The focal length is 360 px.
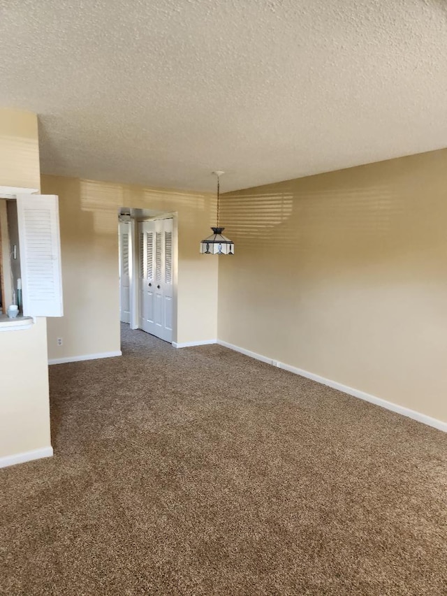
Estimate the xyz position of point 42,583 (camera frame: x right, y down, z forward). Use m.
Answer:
(-0.88, 1.39, 1.77)

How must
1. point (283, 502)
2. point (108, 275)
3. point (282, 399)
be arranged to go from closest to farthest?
point (283, 502) → point (282, 399) → point (108, 275)

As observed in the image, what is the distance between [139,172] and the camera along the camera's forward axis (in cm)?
455

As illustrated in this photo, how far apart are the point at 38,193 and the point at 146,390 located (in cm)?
248

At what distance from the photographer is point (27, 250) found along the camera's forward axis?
2.64m

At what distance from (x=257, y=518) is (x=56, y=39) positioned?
277 cm

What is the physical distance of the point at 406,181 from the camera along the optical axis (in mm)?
3553

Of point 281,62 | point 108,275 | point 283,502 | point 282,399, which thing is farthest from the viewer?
point 108,275

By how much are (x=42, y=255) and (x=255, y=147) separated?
2051mm

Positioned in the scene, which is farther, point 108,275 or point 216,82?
point 108,275

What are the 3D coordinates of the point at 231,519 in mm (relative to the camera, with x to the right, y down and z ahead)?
(49, 1345, 2203)

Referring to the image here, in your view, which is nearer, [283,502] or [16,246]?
[283,502]

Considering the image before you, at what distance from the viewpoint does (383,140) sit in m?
3.07

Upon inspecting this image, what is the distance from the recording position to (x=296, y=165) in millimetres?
3994

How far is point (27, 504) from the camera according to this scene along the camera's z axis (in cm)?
231

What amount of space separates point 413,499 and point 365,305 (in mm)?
2022

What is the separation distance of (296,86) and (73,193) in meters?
3.85

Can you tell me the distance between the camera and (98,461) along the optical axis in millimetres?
2793

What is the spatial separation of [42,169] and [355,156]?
12.0 feet

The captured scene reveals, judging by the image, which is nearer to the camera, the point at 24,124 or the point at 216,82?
the point at 216,82

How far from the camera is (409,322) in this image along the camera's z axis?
3582 millimetres

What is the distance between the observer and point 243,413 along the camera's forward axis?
3.68 metres

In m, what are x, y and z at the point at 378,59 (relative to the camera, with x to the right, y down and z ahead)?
(0.76, -1.18, 1.79)
